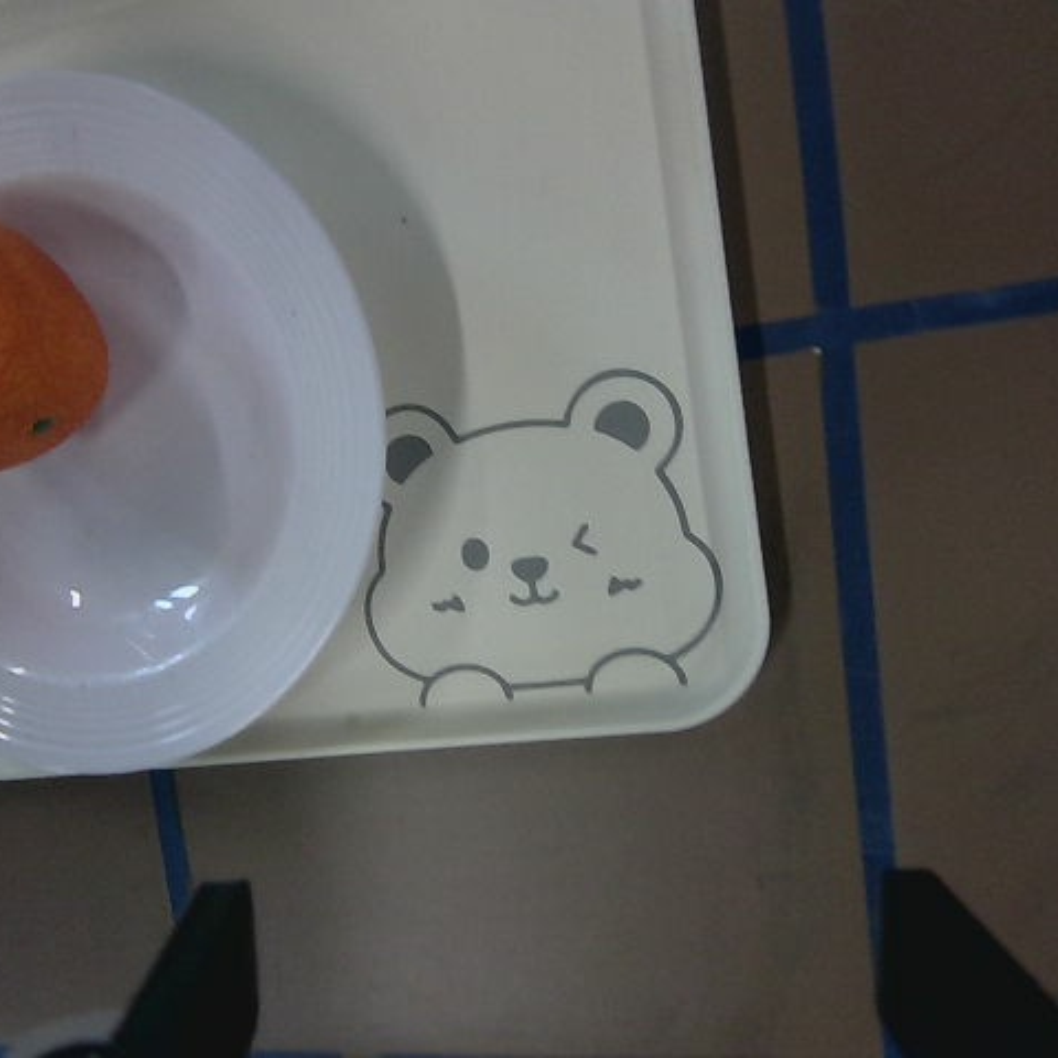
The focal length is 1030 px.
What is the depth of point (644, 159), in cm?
30.2
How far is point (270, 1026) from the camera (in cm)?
37.5
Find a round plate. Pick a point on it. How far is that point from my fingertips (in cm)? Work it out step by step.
Where the fingertips would meet: at (558, 898), depth ≈ 16.0 cm
Round plate: at (104, 605), depth ≈ 36.4 cm
Ahead = object depth - fingertip depth = 36.4 - 16.0 = 20.4 cm
Right of the fingertips ≈ -14.6 cm
Down from the fingertips ≈ -3.1 cm
Distance = √(ahead² + right² + down²) = √(20.4² + (-14.6)² + (-3.1)²) = 25.3 cm
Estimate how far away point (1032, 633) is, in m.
0.29
